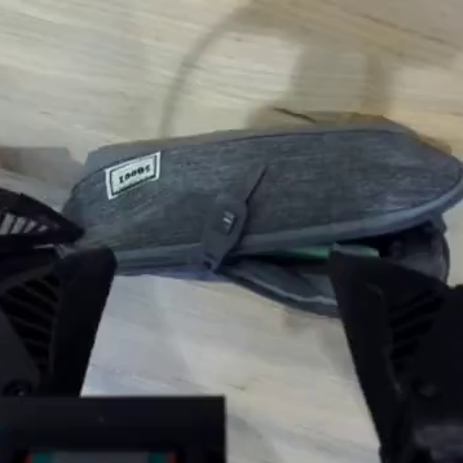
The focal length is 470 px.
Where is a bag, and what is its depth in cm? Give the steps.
Location: (230, 206)
Endpoints: (84, 233), (442, 214)
Size in the image = √((442 − 84)² + (233 − 214)²) = 359 px
Real size ≈ 19.1 cm
Distance from the camera = focal length × real size / size in the image = 470 × 19.1 / 359 = 25.0 cm
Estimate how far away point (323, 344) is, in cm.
34.8
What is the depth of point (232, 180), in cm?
25.2
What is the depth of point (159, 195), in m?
0.257
